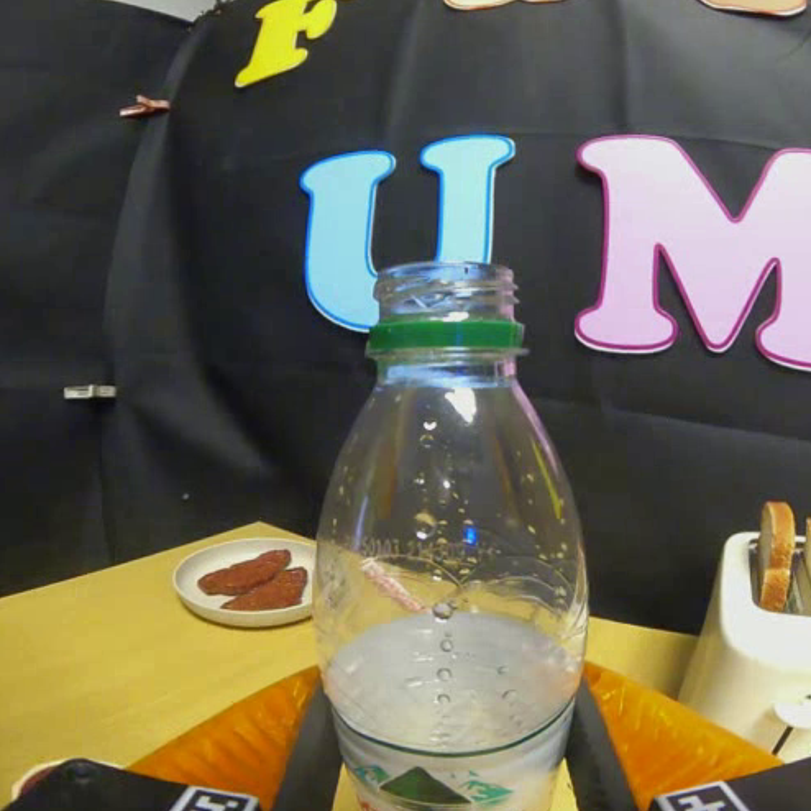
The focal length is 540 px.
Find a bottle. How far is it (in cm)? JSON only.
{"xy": [453, 580], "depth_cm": 9.6}
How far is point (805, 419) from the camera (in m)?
0.47
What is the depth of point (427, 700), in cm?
9.5
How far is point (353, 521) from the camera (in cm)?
10.0
